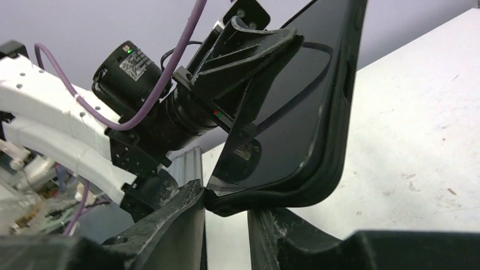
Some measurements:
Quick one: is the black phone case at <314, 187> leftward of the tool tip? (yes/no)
No.

